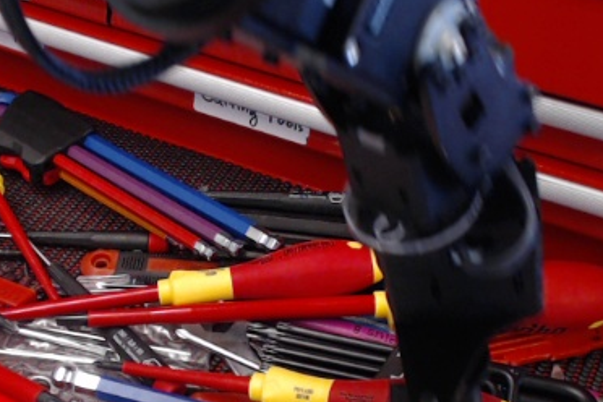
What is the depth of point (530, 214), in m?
0.275
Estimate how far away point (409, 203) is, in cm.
26.9
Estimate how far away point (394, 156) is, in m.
0.256
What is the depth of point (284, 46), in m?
0.198
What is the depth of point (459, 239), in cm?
27.6
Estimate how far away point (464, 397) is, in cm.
31.1
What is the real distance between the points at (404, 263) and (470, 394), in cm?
5.2
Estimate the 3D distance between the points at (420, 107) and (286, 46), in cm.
5.0
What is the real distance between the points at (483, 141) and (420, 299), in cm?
6.4
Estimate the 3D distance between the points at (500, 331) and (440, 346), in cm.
1.9
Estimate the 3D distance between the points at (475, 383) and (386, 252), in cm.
6.5
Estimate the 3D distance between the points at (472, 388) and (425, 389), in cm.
2.1
